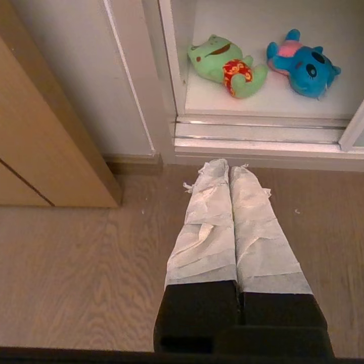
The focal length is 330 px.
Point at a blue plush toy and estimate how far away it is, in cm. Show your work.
Pixel: (302, 62)
Edges: (282, 43), (327, 89)
Span in the image = √((327 − 282)² + (89 − 43)²) = 64 px
True span ≈ 15.3 cm
Depth = focal length × true span / span in the image = 330 × 15.3 / 64 = 78.9 cm
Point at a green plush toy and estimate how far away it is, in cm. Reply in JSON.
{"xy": [227, 66], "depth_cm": 75.2}
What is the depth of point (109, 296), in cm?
69.7
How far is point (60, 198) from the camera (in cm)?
72.3
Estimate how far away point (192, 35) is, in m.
0.858
